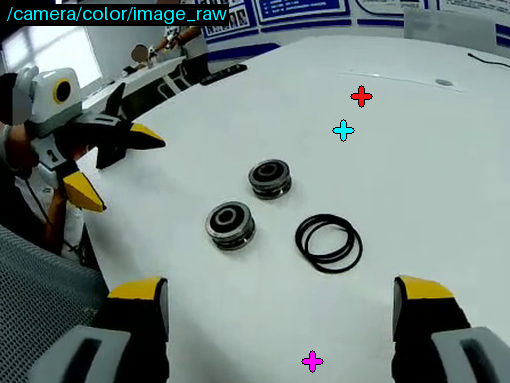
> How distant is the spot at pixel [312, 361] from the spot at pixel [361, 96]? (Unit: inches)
15.3 inches
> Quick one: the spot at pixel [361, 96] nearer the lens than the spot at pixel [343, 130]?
no
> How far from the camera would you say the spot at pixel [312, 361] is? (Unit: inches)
4.6 inches
